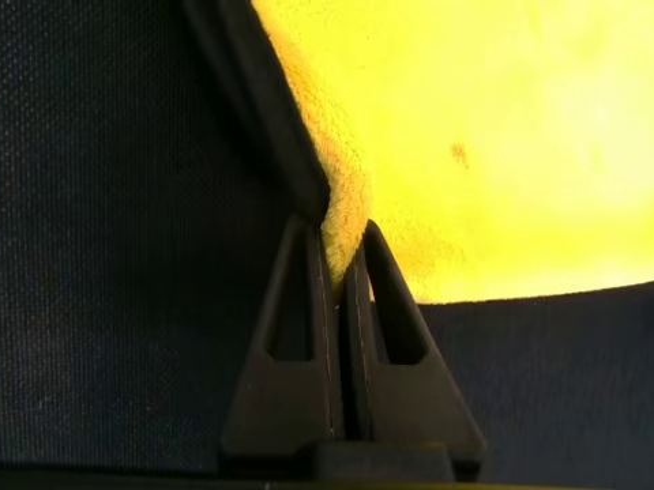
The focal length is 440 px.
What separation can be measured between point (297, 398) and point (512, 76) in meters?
0.163

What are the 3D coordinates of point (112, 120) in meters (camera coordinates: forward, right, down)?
(0.124, -0.064, -0.037)

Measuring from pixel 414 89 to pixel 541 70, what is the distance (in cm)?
6.4

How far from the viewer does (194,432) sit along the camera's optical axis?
5.68 inches

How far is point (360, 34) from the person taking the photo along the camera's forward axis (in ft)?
0.494

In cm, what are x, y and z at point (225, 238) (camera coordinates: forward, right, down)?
(14.3, -3.4, -0.2)

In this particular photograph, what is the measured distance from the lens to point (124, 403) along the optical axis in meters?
0.133

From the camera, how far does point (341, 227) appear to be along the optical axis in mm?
118

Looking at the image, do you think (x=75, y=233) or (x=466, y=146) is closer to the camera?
(x=75, y=233)

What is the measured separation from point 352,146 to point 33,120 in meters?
0.091

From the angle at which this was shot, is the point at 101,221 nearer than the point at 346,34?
Yes

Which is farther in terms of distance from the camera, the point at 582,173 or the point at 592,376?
the point at 592,376

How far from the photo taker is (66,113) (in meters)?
0.118

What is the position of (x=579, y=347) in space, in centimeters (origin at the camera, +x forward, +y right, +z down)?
(23.8, 12.8, 5.2)

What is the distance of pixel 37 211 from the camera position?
0.382 feet

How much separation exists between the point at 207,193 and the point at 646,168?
0.683ft

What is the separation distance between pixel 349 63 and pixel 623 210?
0.504ft

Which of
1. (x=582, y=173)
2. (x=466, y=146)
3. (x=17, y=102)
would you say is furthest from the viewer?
(x=582, y=173)

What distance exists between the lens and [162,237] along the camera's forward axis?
0.134 metres

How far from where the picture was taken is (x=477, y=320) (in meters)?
0.202

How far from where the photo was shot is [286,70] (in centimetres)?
12.9

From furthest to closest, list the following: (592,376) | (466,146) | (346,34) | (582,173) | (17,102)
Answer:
(592,376) → (582,173) → (466,146) → (346,34) → (17,102)

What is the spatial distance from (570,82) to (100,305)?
205 millimetres
